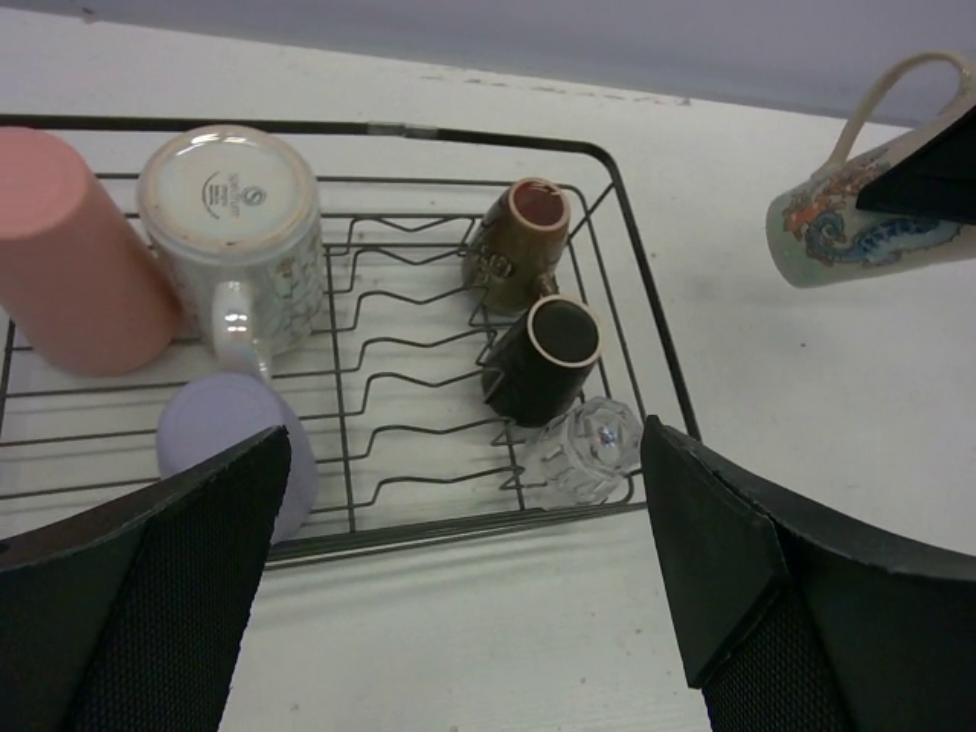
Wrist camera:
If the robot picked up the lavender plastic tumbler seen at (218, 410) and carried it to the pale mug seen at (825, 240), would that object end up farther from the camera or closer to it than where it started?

farther

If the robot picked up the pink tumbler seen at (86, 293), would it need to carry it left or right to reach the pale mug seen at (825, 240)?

right

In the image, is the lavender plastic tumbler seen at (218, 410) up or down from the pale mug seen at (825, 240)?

down

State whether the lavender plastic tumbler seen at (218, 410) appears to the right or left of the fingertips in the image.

left

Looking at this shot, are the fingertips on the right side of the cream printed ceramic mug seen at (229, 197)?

yes

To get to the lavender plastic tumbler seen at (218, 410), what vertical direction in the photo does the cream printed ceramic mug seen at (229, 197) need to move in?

down

